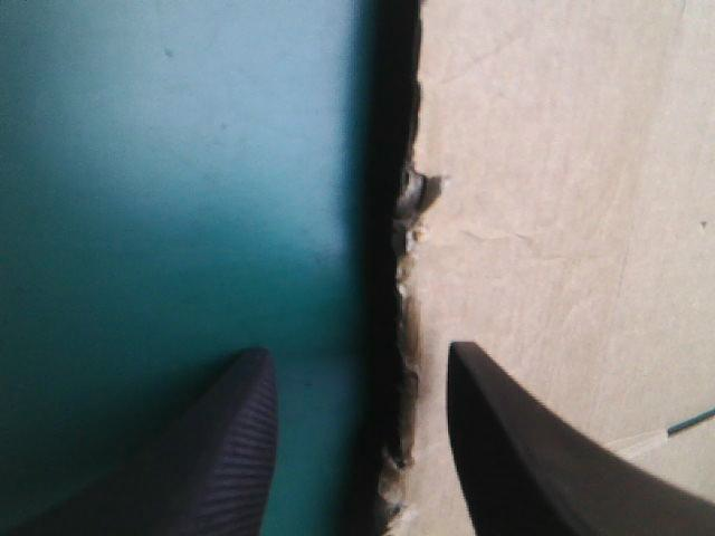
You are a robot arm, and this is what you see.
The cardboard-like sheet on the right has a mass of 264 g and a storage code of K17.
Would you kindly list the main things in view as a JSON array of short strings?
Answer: ["smooth flat surface on the left", "cardboard-like sheet with a ragged edge", "two dark gripper fingers", "thin dark line on the cardboard-like sheet"]
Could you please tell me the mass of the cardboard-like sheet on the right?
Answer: 264 g
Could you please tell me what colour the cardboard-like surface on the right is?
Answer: It is a light brown or tan colour.
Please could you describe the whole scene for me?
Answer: This is a close-up view with two dark gripper fingers reaching in from the bottom. A smooth teal surface fills the left side, and a tan, cardboard-like material with a rough, torn edge fills the right. A dark, shadowy strip runs between the two.
Along the viewing direction, how far away is the spot at (559, 223)? Answer in a sentence.
Answer: The z-distance from the camera to the spot at (559, 223) is 153 millimeters.
